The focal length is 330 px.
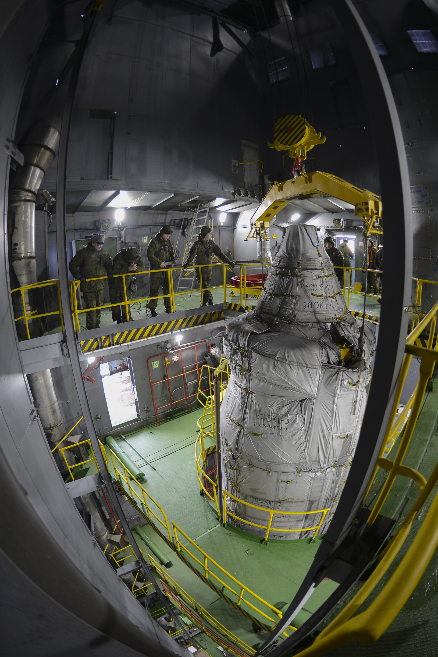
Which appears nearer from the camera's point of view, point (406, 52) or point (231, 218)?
point (406, 52)

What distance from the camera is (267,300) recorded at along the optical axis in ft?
19.5

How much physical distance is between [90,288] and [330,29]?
33.5ft

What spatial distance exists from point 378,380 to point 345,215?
13.0m

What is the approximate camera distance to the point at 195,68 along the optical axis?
28.4ft

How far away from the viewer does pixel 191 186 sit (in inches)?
382

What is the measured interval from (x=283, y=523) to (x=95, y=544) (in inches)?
202

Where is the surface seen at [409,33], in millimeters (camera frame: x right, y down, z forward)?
(2646, -4095, 4587)

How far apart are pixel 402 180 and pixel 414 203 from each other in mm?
5616

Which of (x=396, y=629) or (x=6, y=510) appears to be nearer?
(x=6, y=510)

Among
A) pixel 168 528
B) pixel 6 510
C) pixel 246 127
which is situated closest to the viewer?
pixel 6 510

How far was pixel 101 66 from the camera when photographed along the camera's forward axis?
7.89 m

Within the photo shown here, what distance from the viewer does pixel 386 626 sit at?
974mm

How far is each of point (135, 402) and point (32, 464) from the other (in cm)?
1027

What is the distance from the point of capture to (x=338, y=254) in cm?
1052

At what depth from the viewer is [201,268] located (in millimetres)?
9687

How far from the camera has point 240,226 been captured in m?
13.6

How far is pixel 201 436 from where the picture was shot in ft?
27.0

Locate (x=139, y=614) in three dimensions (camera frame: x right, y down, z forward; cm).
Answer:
(-47, 171, 195)

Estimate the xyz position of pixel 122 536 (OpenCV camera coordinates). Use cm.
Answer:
(-211, 453, 712)

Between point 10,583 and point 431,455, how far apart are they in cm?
262

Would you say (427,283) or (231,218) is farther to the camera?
(231,218)

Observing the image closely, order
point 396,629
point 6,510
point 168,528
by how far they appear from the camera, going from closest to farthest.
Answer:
point 6,510, point 396,629, point 168,528
